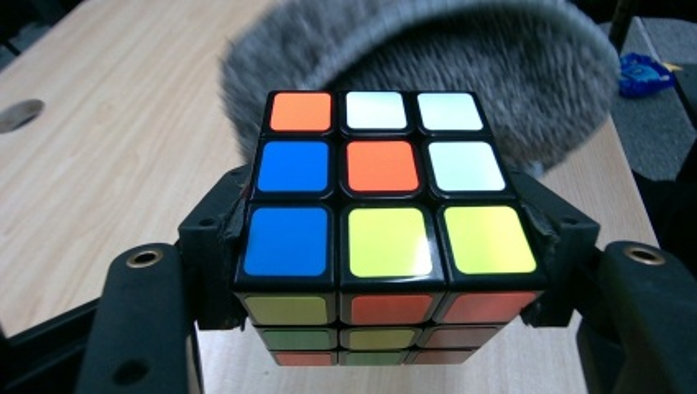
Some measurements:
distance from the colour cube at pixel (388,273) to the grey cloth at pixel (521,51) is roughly 0.08 meters
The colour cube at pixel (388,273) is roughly 0.06 meters across.
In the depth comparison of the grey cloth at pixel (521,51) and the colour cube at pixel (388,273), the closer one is the colour cube.
